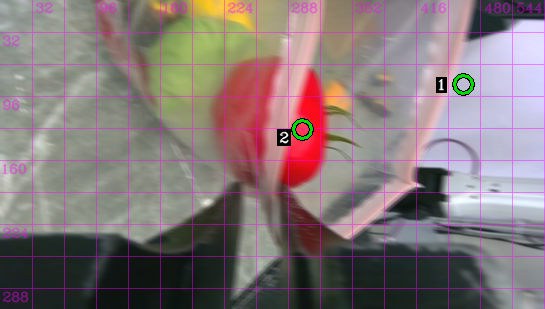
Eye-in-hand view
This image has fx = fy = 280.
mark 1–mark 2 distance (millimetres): 657
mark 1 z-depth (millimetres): 630
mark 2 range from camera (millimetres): 150
